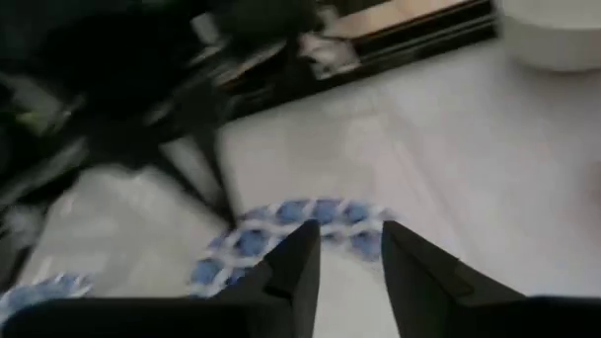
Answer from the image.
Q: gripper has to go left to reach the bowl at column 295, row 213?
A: yes
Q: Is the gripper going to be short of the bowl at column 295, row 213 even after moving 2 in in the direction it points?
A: yes
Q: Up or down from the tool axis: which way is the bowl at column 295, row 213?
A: down
